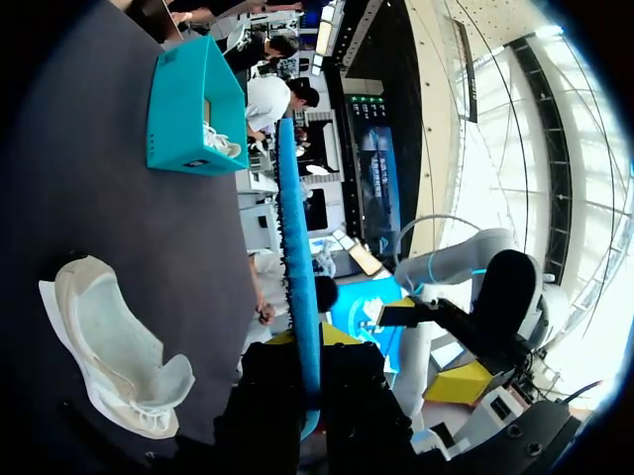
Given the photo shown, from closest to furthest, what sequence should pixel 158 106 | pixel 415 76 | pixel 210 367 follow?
pixel 158 106 → pixel 210 367 → pixel 415 76

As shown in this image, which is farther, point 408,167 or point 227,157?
point 408,167

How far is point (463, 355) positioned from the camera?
2172 millimetres

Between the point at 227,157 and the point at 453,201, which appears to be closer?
the point at 227,157

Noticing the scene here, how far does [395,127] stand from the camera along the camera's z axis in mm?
5452

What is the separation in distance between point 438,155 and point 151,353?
5.94m

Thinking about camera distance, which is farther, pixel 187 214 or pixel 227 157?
pixel 187 214

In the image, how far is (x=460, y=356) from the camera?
218.3 centimetres

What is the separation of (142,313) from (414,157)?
6.25m

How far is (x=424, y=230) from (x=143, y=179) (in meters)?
6.13

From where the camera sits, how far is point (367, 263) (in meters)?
6.38

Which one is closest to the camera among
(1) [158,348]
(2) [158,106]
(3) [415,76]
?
(1) [158,348]

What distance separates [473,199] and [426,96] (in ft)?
9.34

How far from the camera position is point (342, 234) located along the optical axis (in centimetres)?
771.6

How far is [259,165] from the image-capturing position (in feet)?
7.83

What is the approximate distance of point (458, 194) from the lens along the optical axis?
4.33 m

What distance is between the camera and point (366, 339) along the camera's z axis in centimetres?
160.1

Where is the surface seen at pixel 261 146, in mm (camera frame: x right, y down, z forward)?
(-565, -999, 1986)

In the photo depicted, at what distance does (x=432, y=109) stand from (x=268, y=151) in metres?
4.48

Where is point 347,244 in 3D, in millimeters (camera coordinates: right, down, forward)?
(1175, 96, 7593)

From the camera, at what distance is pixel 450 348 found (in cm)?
239.5

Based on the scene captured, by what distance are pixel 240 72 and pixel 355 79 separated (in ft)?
22.27

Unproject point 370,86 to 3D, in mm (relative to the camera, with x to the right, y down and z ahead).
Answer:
(1943, -5409, 5610)
